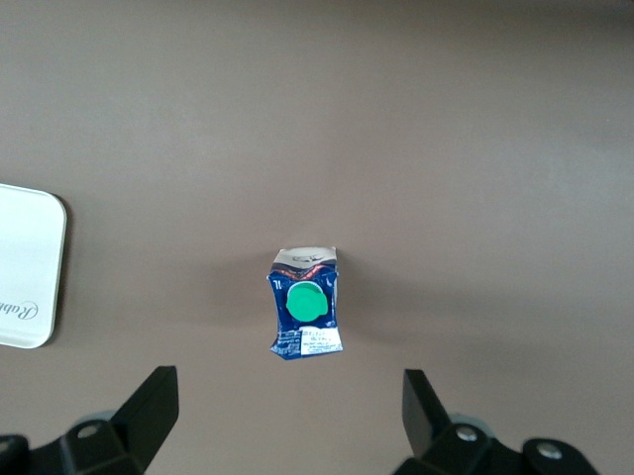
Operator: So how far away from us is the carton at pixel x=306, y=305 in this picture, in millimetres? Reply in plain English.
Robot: The carton at pixel x=306, y=305 sits about 329 mm away.
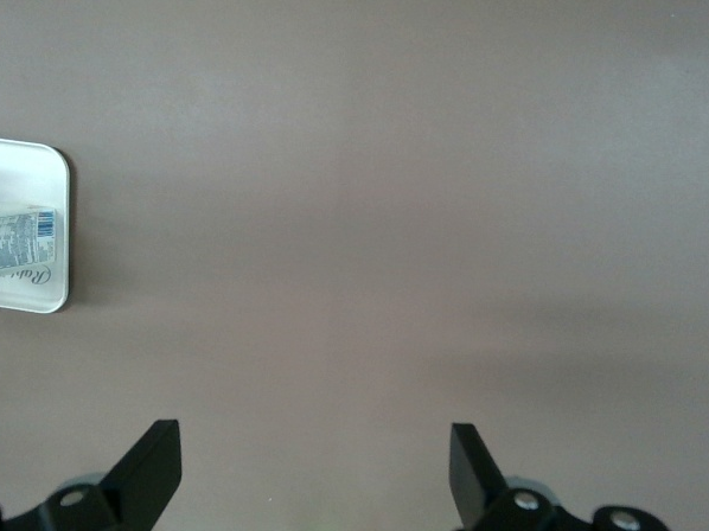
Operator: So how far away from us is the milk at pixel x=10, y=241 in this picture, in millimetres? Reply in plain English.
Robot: The milk at pixel x=10, y=241 sits about 519 mm away.
